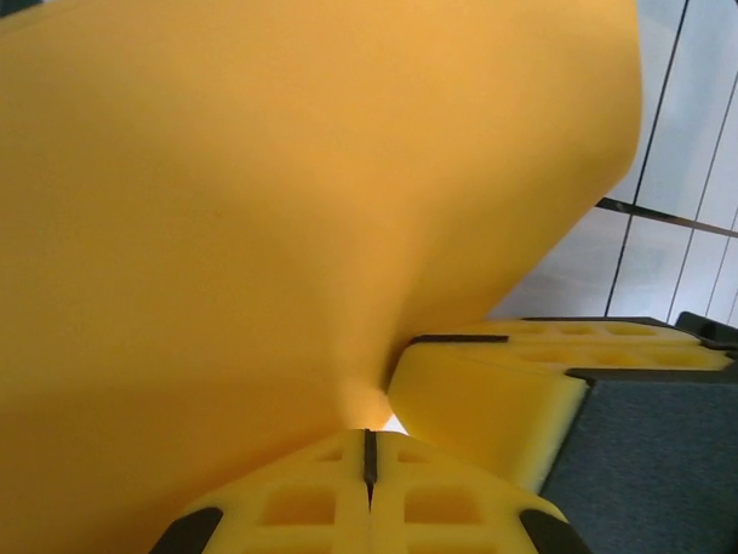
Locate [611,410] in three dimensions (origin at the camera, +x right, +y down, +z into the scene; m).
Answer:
(0.040, 0.022, 0.080)

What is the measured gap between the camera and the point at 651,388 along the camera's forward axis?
79 mm

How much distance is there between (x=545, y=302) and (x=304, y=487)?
112 millimetres

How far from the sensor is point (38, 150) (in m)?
0.06

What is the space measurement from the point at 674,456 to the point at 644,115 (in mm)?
141

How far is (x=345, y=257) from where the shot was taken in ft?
0.30

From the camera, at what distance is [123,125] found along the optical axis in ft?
0.20

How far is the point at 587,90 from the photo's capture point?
0.463ft

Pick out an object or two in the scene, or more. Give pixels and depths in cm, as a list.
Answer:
- paper (281, 205): 7.9 cm

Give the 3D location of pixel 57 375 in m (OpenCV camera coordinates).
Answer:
(-0.041, 0.013, 0.062)

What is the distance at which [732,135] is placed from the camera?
0.27 metres

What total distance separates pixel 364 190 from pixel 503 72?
5.0 cm

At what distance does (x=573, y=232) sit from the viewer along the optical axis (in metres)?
0.16

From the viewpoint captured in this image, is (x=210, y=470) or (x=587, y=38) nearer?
(x=210, y=470)

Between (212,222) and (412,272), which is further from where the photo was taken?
(412,272)

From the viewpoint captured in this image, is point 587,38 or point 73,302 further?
point 587,38

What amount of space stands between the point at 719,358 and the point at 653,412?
25mm

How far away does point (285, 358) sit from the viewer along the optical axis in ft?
0.29
